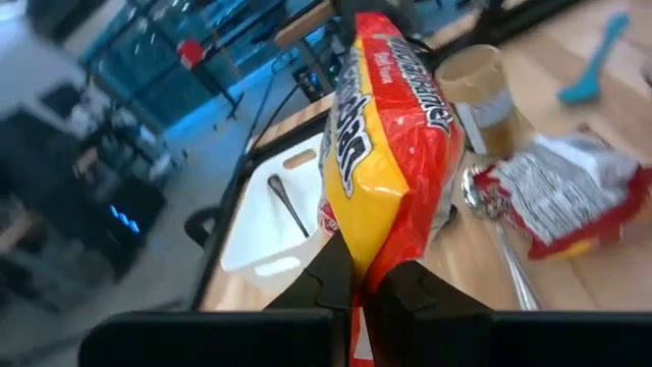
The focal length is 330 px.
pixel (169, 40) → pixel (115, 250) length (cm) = 240.8
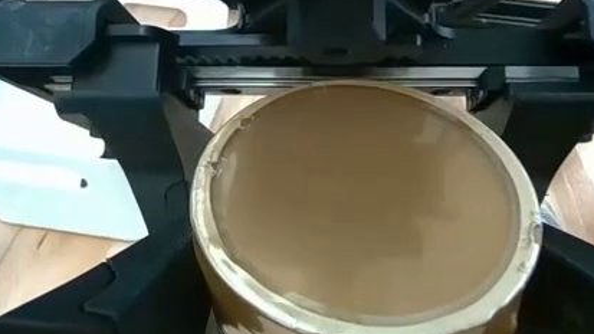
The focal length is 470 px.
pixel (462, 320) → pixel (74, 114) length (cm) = 9.7
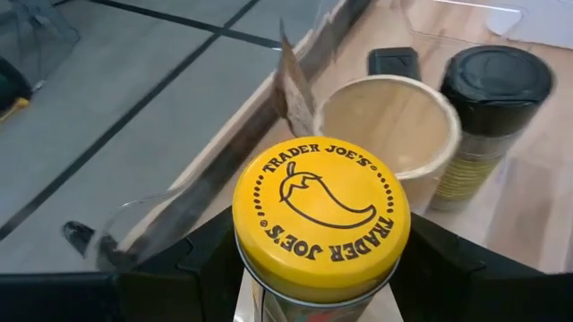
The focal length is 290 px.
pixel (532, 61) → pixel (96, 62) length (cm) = 257.8
